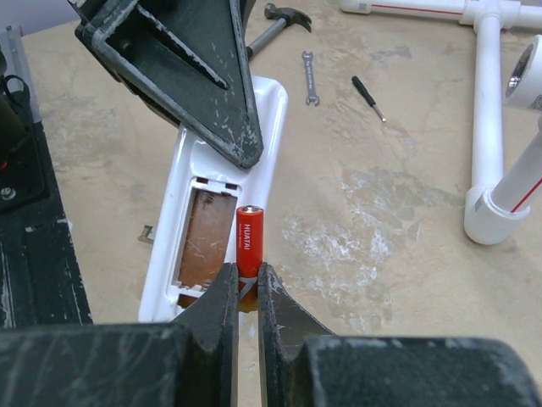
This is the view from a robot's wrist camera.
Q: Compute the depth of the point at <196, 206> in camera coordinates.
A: That's 16.8 cm.
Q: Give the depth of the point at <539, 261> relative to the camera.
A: Maybe 30.8 cm.
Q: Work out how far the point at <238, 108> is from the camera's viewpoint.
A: Around 16.0 cm.
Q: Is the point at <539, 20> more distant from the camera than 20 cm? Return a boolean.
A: true
